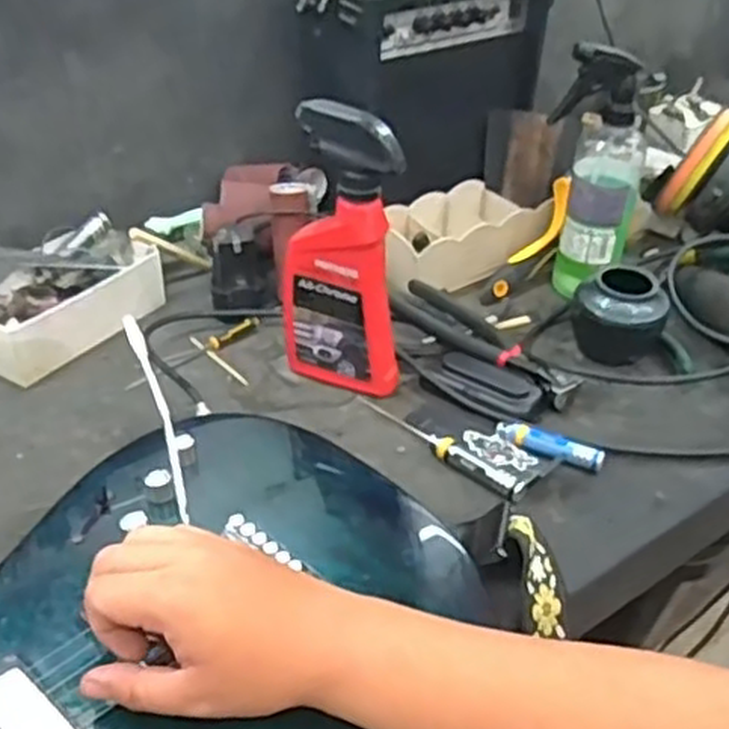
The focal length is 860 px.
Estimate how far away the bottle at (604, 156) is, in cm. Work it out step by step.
Opposite edges: (575, 45), (575, 294)
True size ≈ 24.2 cm
Size in pixels = 294 - 45 = 249 px
Distance = focal length * true size / size in pixels = 860 * 24.2 / 249 = 83.6 cm
